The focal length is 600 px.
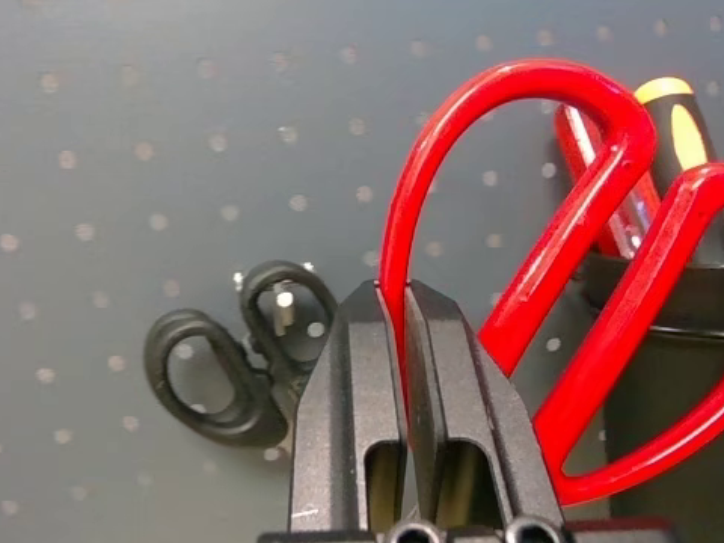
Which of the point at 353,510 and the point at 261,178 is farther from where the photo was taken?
the point at 261,178

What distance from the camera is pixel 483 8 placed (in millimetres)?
202

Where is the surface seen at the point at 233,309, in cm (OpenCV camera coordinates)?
(-4.4, 1.3, 20.6)

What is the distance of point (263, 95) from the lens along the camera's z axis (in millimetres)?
198

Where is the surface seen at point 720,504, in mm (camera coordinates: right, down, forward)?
(115, 75, 186)

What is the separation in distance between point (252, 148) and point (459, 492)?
0.417ft

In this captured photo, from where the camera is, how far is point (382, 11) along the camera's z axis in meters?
0.198

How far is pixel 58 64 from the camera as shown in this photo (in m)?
0.189

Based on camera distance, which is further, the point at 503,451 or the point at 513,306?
the point at 513,306

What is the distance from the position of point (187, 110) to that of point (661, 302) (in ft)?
0.522

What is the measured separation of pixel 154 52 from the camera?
192 mm

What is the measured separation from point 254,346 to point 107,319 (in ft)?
0.164

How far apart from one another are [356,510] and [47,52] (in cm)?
16.9

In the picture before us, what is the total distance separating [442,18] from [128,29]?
102 mm

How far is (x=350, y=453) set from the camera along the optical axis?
123 millimetres

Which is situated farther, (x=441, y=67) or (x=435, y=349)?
(x=441, y=67)

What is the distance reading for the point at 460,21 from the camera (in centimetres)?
20.2

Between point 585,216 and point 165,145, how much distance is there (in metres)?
0.134

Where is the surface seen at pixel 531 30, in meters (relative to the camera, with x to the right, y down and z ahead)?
(0.058, -0.083, 0.205)

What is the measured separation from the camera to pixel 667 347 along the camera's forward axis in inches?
7.00

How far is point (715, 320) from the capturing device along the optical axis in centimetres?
16.5
